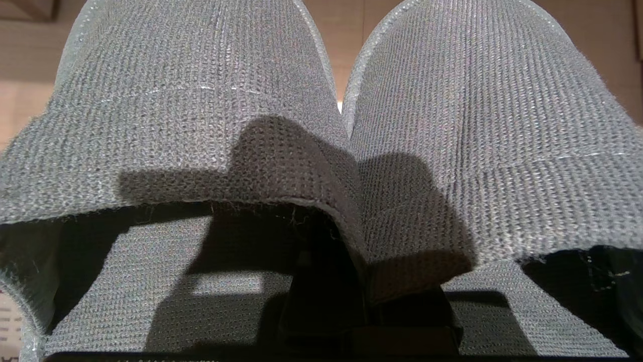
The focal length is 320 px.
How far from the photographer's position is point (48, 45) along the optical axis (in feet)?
2.031

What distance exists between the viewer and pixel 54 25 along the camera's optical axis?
0.624 meters

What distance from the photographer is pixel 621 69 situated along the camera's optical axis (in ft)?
2.004

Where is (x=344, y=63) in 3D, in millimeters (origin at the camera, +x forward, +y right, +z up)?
(613, 40, 225)

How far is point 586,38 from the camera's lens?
61.8cm

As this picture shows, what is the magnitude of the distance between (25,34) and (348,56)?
0.627 metres

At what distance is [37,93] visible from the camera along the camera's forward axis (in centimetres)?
61.0

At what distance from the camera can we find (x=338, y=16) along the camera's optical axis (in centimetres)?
62.7

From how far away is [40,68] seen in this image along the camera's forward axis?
24.21 inches

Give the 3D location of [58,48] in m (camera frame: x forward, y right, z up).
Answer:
(0.621, -0.512, 0.258)

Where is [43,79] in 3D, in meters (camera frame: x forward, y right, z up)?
(0.612, -0.534, 0.196)

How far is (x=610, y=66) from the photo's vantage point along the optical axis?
612 mm

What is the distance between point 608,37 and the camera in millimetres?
617
